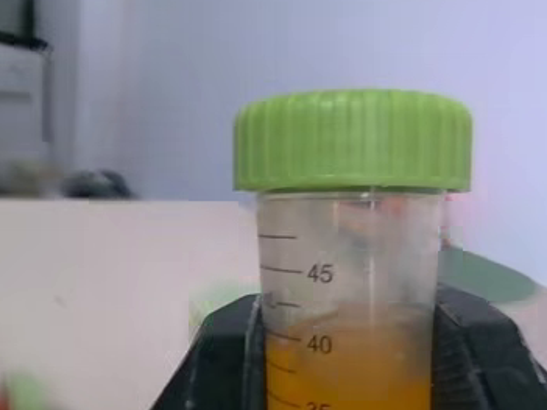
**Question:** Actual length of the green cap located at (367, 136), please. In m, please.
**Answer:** about 0.03 meters

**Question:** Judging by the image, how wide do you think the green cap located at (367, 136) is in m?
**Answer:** about 0.01 meters

